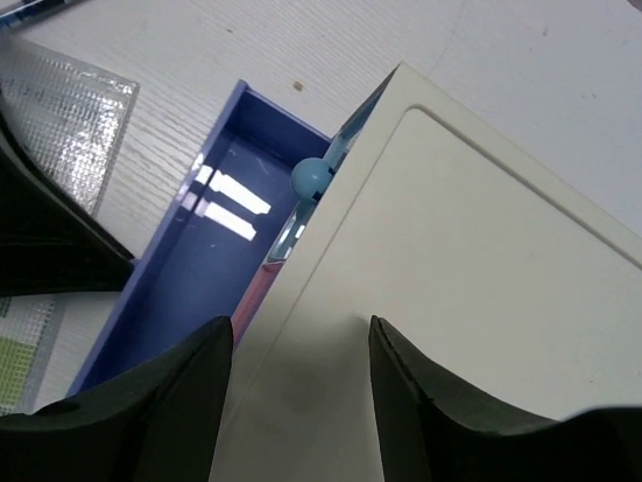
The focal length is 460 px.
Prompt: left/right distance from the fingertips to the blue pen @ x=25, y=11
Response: 16.5 cm left

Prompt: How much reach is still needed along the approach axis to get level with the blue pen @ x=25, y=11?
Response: 20.1 cm

